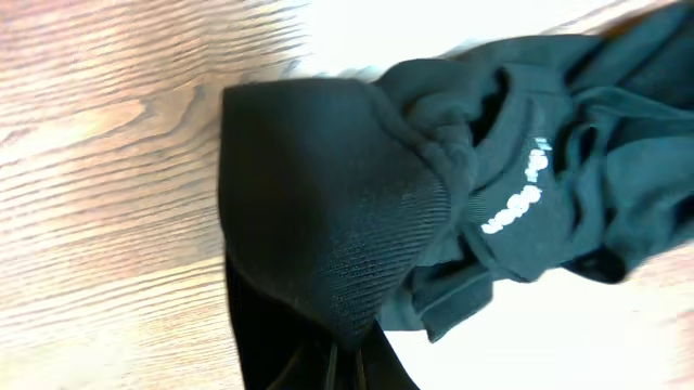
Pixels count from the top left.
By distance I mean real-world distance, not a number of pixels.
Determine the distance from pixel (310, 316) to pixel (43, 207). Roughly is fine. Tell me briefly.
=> Straight-line distance, pixel (310, 316) to pixel (43, 207): 26 cm.
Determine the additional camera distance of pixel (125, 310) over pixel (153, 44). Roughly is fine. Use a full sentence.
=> The depth gap between pixel (153, 44) and the farther pixel (125, 310) is 7 cm.
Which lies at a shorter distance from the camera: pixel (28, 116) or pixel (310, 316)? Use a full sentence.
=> Of pixel (28, 116) and pixel (310, 316), the lower depth value goes to pixel (310, 316).
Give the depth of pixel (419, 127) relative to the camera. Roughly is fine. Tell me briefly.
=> Measured from the camera, pixel (419, 127) is 21 cm away.
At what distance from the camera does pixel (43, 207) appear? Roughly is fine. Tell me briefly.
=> The distance between the lens and pixel (43, 207) is 24 cm.
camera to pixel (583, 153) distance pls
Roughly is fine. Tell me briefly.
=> The camera is separated from pixel (583, 153) by 24 cm.
